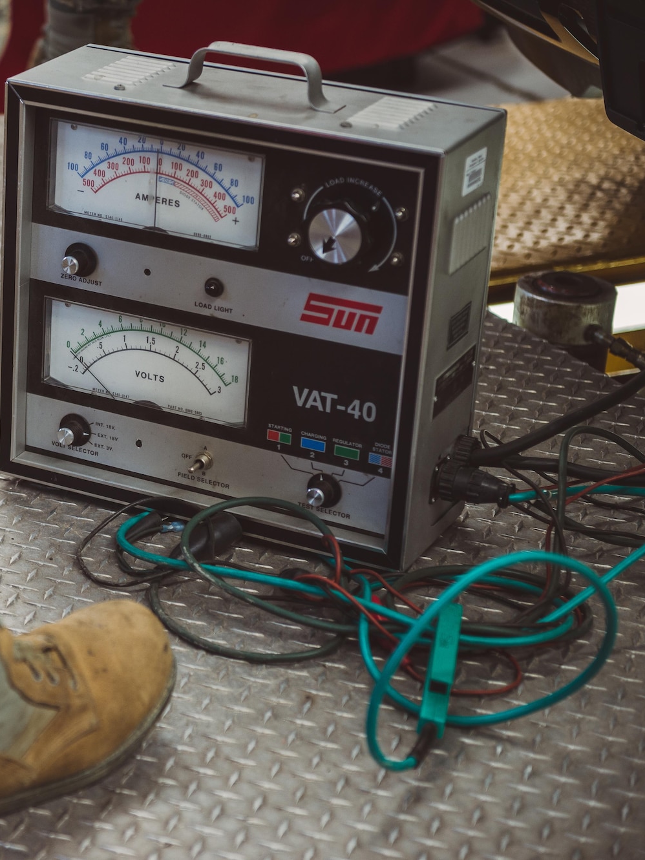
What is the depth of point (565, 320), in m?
2.71
